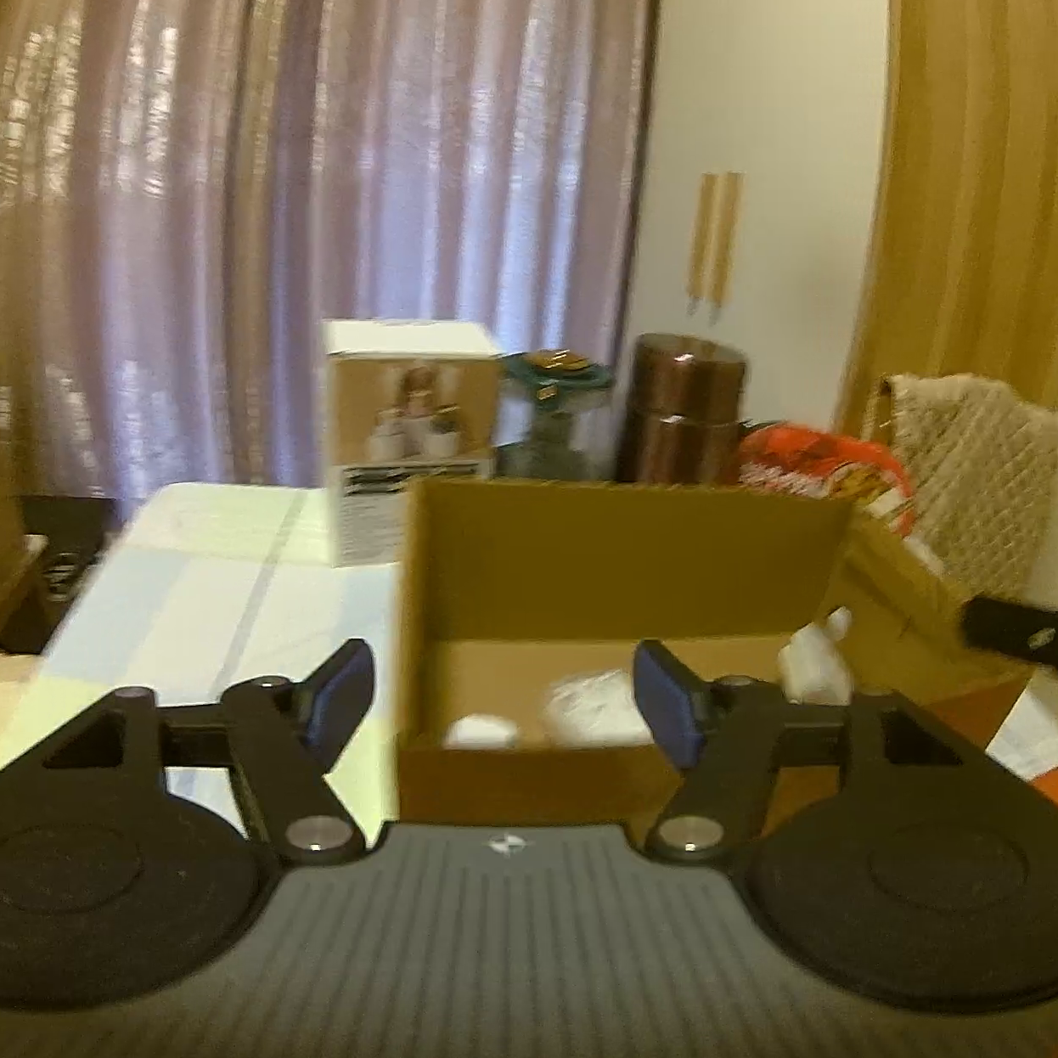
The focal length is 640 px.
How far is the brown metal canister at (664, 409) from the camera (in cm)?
58.3
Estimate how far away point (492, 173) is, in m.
1.219
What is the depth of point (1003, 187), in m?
0.558
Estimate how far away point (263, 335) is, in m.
1.272
